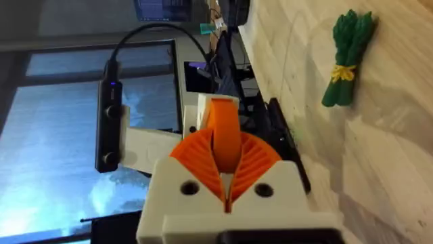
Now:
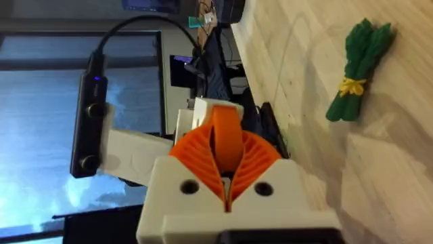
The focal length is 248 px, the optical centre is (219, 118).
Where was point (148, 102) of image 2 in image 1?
[165, 109]
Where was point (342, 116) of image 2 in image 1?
[336, 102]
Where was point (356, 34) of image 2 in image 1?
[341, 23]
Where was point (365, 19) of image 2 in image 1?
[351, 10]
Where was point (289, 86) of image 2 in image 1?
[293, 80]
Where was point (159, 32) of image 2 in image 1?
[173, 41]
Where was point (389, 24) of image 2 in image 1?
[370, 12]
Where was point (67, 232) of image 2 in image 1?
[95, 235]
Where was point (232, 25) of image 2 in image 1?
[239, 27]
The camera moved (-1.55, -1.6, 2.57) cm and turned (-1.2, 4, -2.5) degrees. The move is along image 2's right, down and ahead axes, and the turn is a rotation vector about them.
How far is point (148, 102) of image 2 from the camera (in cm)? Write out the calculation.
In image 1: (165, 109)
Lens distortion: small
Corrected for the turn = (165, 109) rotated by (1.2, -4, 2.5) degrees = (147, 101)
Parallax in x = 147 - 148 = -1 px, too small to triangulate
Depth by eye ≈ 220.5 cm
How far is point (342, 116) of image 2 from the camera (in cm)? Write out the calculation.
In image 1: (336, 102)
Lens distortion: small
Corrected for the turn = (336, 102) rotated by (1.2, -4, 2.5) degrees = (316, 102)
Parallax in x = 316 - 342 = -26 px
Pixels from centre = 316 - 219 = 97 px
Depth = (focal length · move right - pixels from centre · move ahead) / parallax = (248 · (-1.55) - 97 · 2.57) / (-26) = (-384.4 - 249.29) / (-26) = -633.69 / (-26) = 24.4 cm
